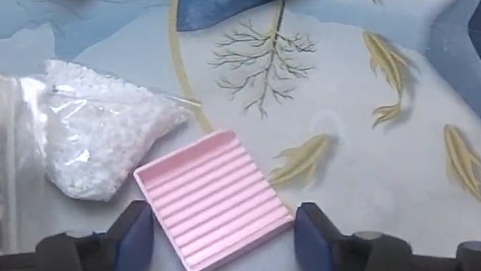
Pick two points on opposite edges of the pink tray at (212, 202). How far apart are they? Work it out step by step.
Physical size ≈ 4.1 cm
Opposite edges: (186, 146), (243, 252)
Apparent size = √((243 - 186)² + (252 - 146)²) = 120 px
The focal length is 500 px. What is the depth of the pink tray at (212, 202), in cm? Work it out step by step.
Distance from the camera = focal length · physical size / apparent size = 500 · 4.1 / 120 = 17.1 cm
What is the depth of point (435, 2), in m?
0.236
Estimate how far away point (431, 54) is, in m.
0.216
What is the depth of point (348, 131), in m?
0.192
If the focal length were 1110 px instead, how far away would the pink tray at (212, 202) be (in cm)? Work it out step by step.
Distance from the camera = focal length · physical size / apparent size = 1110 · 4.1 / 120 = 37.9 cm
